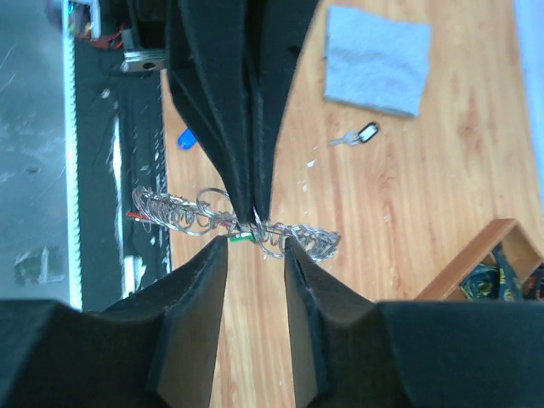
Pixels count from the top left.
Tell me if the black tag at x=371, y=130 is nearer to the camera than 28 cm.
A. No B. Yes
A
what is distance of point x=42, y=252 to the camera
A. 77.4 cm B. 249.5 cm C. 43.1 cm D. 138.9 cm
C
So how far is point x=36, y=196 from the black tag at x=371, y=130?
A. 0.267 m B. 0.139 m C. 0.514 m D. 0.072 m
C
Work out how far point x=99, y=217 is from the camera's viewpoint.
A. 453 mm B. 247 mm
A
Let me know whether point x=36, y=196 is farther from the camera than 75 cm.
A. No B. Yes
A
